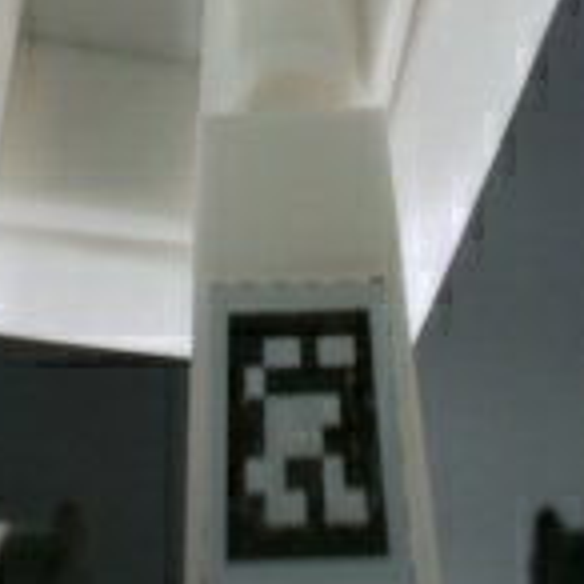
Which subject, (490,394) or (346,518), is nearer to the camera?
(346,518)

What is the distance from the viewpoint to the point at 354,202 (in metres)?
0.083

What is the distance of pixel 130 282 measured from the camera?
129mm

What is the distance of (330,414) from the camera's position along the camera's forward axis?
0.277 ft

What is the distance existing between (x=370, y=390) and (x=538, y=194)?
107 mm

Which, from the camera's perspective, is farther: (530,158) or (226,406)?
(530,158)

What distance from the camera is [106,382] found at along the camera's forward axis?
0.201m

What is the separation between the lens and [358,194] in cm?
8.4

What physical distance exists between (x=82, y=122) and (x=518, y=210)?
0.370 feet

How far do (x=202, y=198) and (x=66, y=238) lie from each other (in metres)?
0.042

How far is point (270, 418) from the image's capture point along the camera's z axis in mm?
84

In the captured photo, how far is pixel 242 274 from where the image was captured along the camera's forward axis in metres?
0.089

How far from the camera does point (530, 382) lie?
0.213 m

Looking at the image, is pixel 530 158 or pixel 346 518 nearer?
pixel 346 518

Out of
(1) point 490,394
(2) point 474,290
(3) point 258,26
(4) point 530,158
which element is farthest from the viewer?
(1) point 490,394

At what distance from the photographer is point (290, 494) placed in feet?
0.264

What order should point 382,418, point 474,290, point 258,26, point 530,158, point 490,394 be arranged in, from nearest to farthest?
point 382,418, point 258,26, point 530,158, point 474,290, point 490,394

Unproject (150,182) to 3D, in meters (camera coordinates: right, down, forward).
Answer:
(-0.029, -0.012, 0.126)

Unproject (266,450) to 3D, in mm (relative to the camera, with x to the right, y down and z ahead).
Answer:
(-3, 12, 83)

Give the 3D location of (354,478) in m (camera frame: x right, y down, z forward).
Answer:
(0.008, 0.013, 0.079)

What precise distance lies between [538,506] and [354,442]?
20.1 centimetres

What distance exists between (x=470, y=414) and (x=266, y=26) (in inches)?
5.54

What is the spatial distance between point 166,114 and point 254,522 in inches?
2.78
